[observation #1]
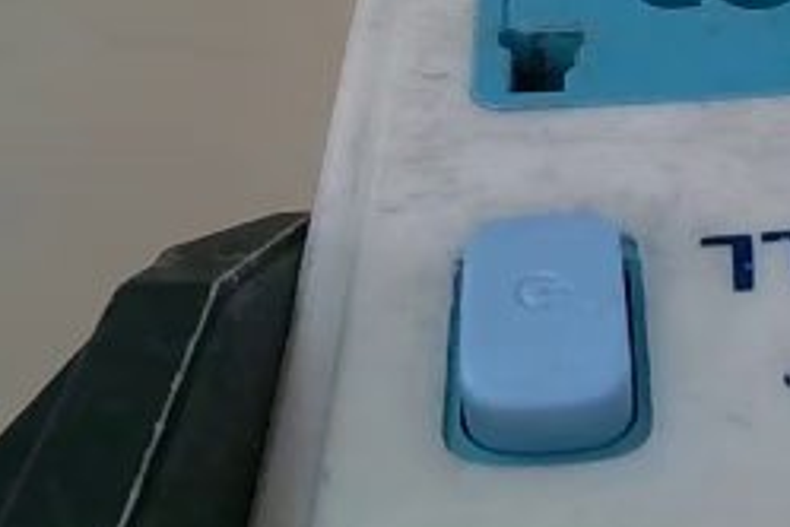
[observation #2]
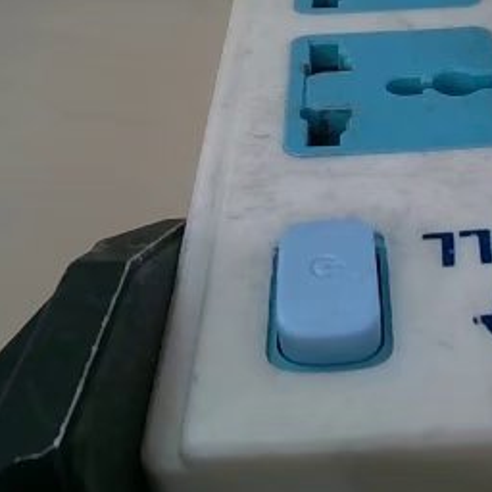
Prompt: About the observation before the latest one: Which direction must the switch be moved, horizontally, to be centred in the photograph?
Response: Left.

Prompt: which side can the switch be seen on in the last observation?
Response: Right.

